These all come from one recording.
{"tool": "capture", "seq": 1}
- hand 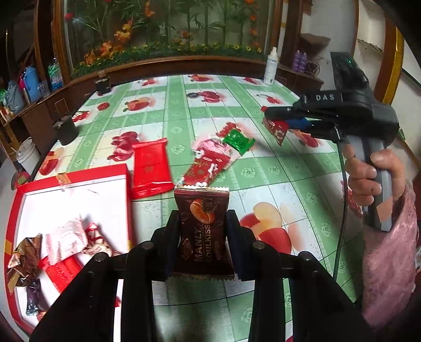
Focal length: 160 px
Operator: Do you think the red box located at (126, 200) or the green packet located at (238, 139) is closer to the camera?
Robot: The red box
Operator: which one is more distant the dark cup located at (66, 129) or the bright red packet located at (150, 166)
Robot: The dark cup
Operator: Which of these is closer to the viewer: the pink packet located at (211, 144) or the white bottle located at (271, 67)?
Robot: The pink packet
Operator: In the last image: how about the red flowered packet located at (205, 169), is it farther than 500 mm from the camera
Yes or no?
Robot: No
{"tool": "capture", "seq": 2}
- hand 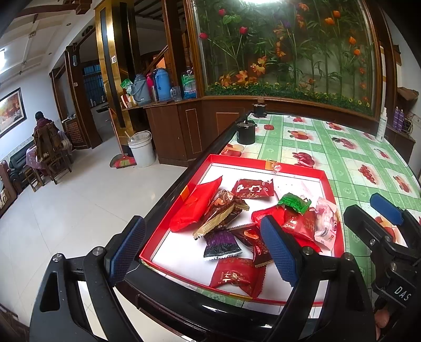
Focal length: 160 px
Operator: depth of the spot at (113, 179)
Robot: Approx. 1852 mm
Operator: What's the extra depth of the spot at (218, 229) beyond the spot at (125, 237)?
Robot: Approx. 128 mm
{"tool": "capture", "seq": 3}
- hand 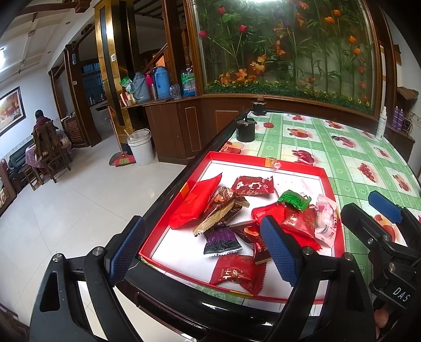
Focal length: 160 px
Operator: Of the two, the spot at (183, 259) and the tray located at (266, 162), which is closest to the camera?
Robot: The spot at (183, 259)
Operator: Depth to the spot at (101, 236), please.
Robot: Approx. 1117 mm
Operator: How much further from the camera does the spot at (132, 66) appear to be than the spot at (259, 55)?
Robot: Approx. 625 mm
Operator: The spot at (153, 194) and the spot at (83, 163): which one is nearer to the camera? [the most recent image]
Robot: The spot at (153, 194)
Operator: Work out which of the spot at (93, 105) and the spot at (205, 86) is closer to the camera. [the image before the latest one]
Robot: The spot at (205, 86)
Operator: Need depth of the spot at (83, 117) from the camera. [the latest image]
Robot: Approx. 2687 mm
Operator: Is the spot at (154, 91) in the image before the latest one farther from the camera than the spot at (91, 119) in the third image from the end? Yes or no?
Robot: Yes
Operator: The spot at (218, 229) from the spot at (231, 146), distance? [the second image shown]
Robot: Approx. 305 mm
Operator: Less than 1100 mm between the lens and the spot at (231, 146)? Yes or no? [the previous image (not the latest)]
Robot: Yes
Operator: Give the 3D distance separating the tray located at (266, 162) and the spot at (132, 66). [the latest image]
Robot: Approx. 2240 mm
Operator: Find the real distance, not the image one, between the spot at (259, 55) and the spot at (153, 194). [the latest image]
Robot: Approx. 1613 mm
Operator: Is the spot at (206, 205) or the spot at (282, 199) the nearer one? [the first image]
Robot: The spot at (206, 205)
